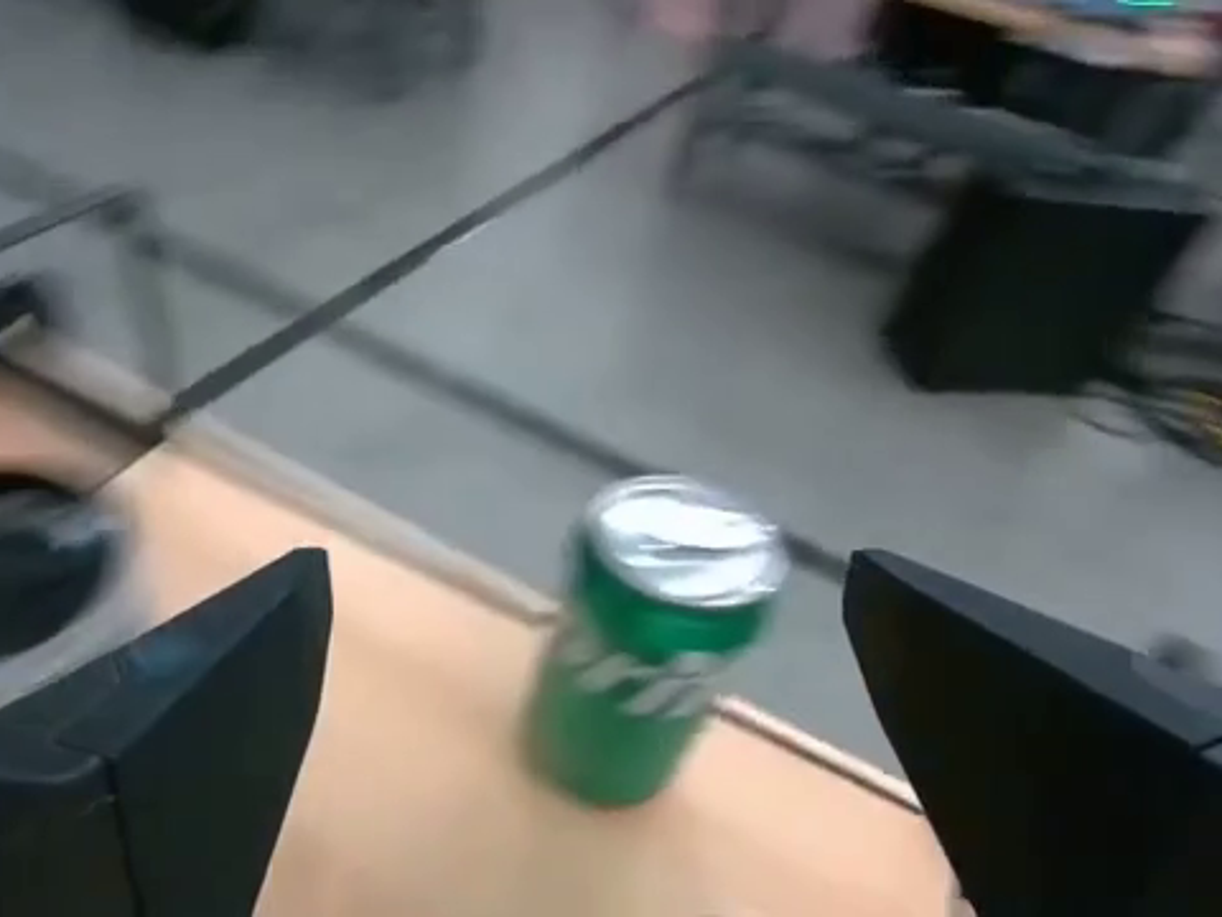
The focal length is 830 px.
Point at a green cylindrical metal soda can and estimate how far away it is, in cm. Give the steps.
Position in the image: (653, 635)
Edge pixels: (568, 597), (714, 684)
Size in pixels = sqrt((714 - 568)**2 + (684 - 597)**2) = 170 px
Real size ~ 5.2 cm
Depth = focal length * real size / size in pixels = 830 * 5.2 / 170 = 25.4 cm
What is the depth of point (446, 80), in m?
3.178
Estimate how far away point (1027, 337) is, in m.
2.097
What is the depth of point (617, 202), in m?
2.652
